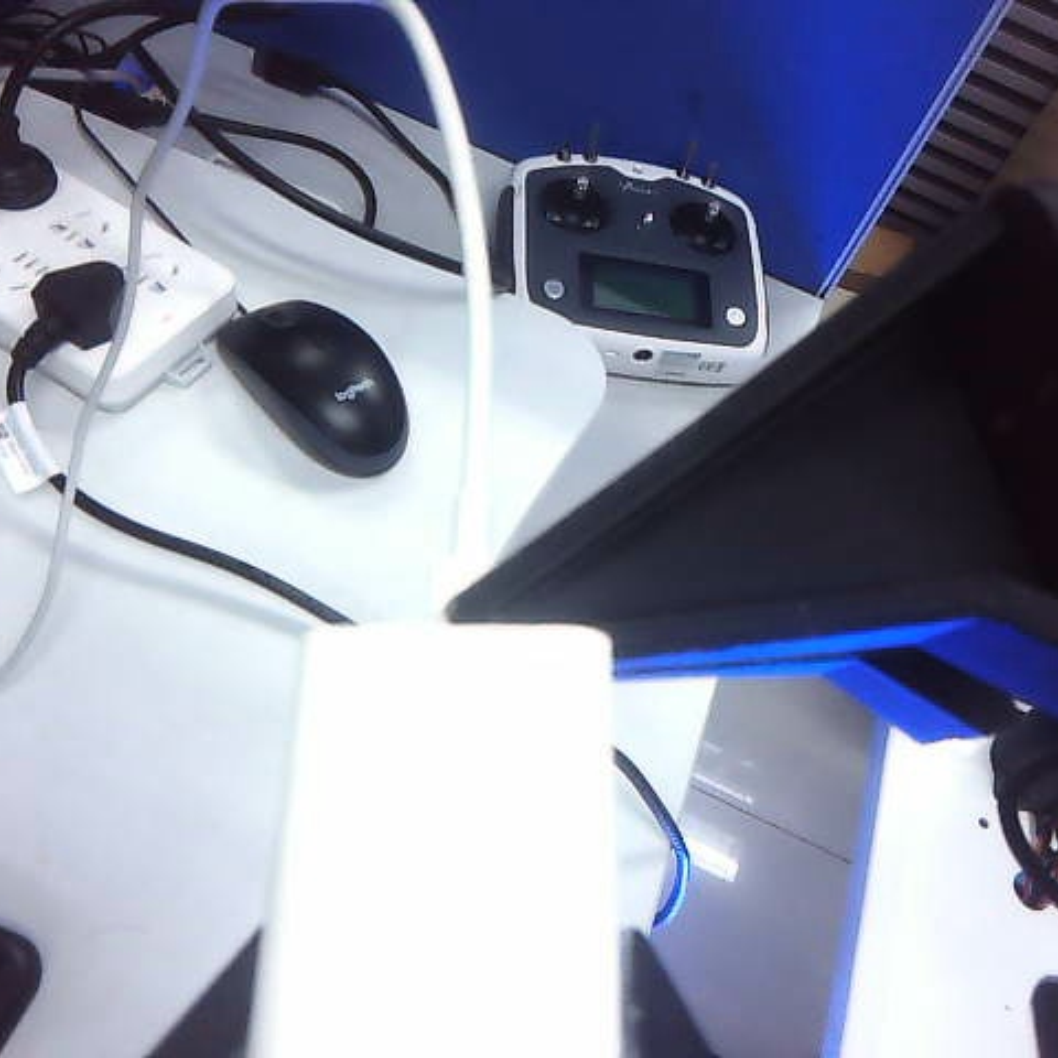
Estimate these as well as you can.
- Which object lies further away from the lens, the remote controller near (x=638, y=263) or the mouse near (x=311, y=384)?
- The remote controller, I'd say.
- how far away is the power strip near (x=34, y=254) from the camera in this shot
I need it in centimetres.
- About 47.3 centimetres from the camera.
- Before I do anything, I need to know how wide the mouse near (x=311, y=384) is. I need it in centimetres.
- roughly 6.1 centimetres
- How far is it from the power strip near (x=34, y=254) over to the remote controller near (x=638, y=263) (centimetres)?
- Best guess: 34.2 centimetres.
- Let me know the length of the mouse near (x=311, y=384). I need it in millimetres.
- 101 millimetres.
